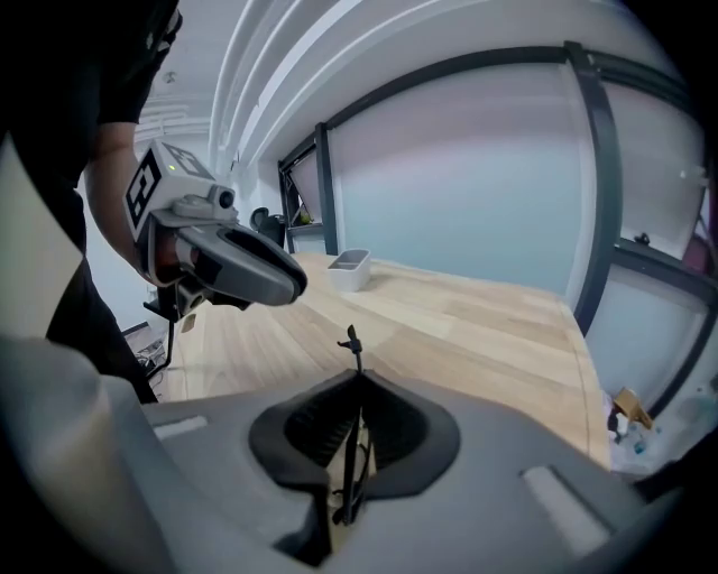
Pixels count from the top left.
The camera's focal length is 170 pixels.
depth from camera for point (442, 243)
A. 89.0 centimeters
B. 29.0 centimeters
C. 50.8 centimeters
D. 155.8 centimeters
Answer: A
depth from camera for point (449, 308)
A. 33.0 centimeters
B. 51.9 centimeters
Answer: A
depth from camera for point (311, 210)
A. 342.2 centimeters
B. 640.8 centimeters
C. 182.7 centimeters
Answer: C
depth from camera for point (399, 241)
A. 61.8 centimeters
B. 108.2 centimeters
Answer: B
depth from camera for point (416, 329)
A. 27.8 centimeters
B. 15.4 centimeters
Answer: A
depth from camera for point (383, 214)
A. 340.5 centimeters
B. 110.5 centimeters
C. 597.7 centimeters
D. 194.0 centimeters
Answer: B
